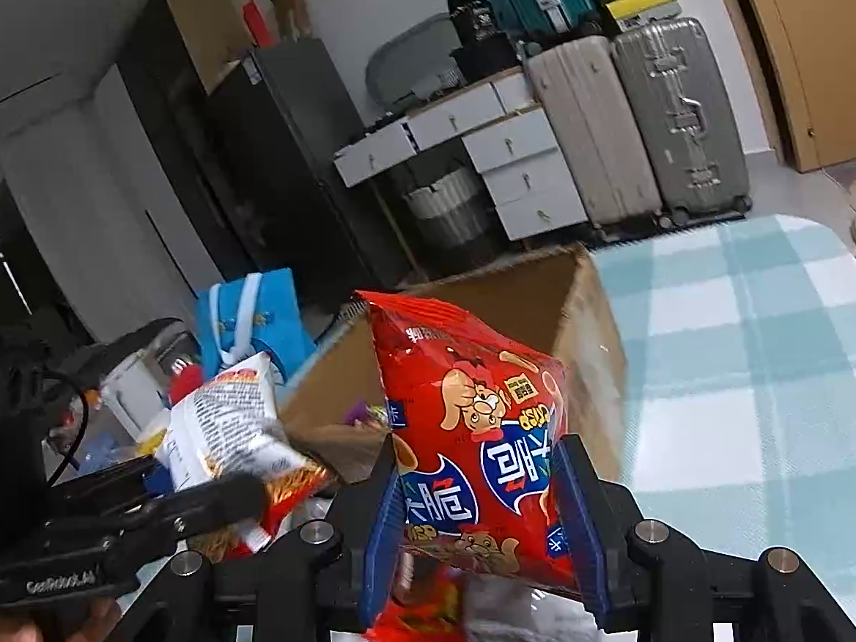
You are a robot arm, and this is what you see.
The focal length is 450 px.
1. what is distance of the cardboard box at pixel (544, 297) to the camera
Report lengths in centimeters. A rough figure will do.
about 33 centimeters
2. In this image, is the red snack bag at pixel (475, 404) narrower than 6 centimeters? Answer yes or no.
yes
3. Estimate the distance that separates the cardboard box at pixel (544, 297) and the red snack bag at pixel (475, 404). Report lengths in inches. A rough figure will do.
about 9 inches
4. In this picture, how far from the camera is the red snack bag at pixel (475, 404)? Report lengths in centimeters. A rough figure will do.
about 10 centimeters
